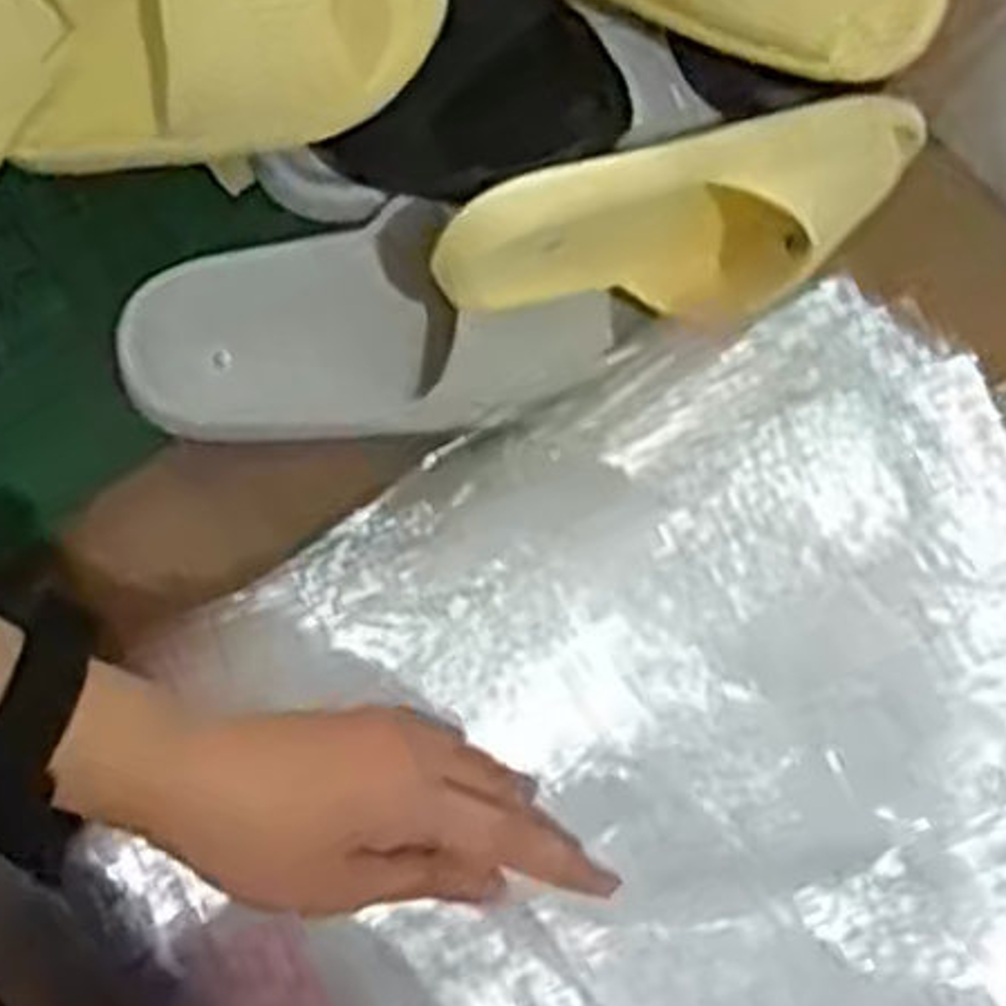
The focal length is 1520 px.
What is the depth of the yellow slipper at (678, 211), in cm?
68.0
